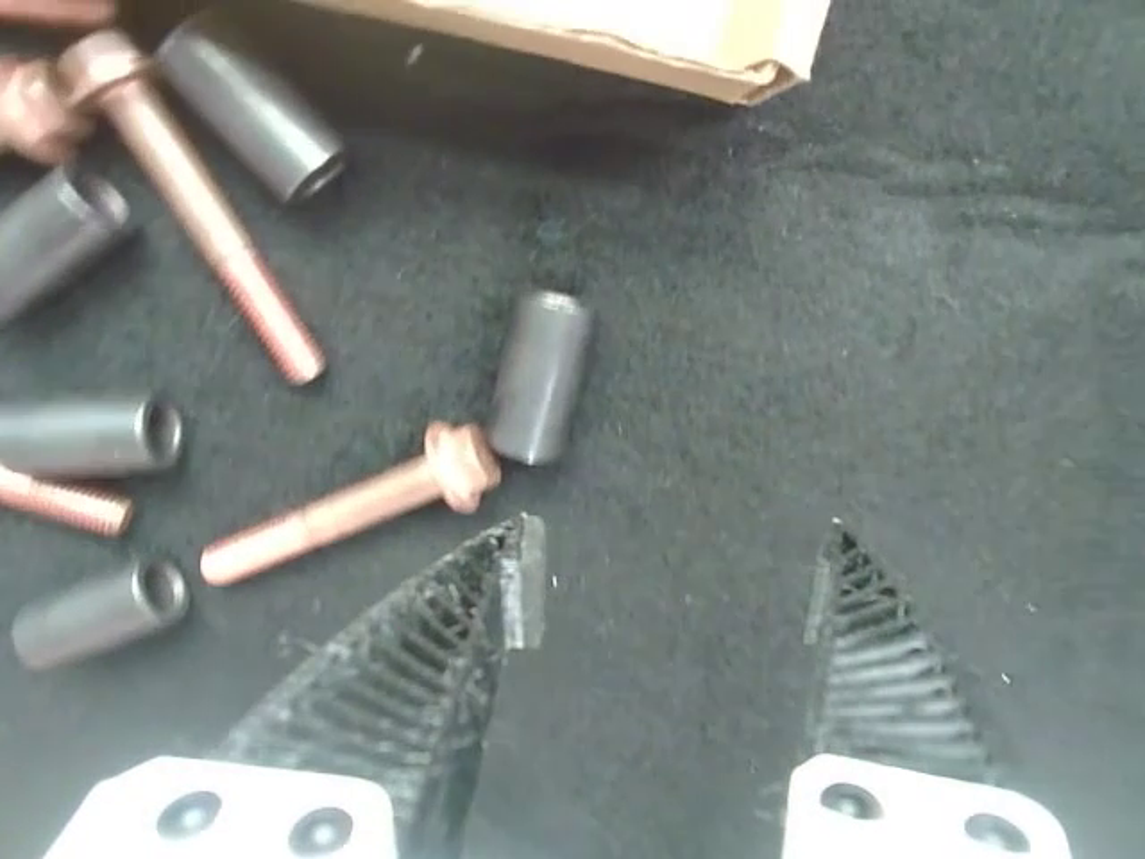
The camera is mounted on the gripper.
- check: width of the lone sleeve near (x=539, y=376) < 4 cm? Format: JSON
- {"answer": true}
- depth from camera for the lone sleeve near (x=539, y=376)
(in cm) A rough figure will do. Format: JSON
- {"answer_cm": 18}
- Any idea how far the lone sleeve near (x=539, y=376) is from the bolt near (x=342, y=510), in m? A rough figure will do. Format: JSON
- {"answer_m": 0.06}
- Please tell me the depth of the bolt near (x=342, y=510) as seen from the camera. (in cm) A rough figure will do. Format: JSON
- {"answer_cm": 19}
